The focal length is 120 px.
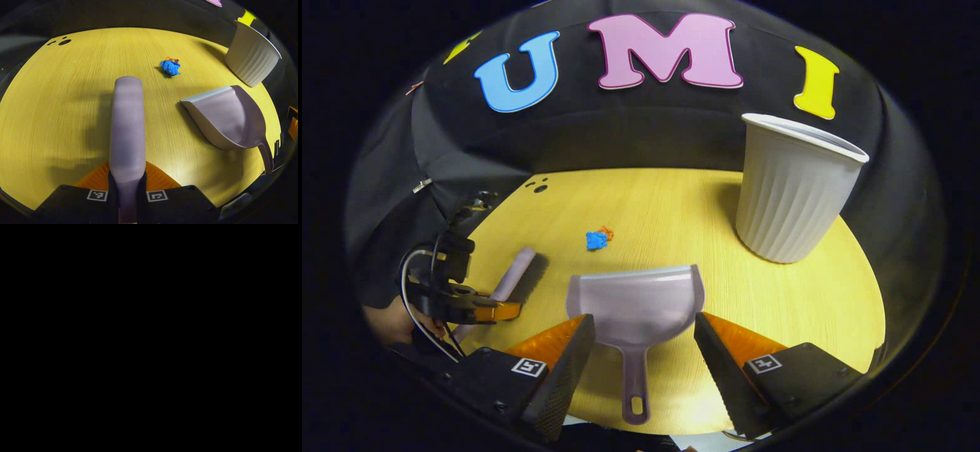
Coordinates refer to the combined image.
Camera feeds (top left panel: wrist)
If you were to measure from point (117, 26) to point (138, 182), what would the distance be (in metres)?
0.554

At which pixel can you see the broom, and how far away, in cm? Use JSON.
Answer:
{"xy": [127, 122], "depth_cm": 11.1}

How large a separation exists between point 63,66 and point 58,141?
0.198 metres

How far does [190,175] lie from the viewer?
0.138m

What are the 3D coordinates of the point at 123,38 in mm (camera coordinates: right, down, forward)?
(-66, -263, 284)

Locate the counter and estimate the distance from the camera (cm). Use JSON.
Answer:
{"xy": [57, 105], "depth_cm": 14.8}

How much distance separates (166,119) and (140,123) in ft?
0.226

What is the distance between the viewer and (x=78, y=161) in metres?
0.119

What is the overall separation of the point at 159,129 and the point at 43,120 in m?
0.190

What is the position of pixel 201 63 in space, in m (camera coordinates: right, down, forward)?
(0.156, -0.153, 0.278)

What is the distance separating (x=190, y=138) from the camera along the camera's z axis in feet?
0.543

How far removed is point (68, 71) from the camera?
185 mm

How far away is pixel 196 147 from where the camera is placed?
16.0cm

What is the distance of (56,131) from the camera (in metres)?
0.129

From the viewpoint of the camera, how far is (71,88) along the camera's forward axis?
0.550 feet

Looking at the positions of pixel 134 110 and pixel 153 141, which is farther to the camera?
pixel 153 141

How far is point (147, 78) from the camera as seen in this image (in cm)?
20.6

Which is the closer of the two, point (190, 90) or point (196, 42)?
point (190, 90)

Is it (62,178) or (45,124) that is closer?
(62,178)
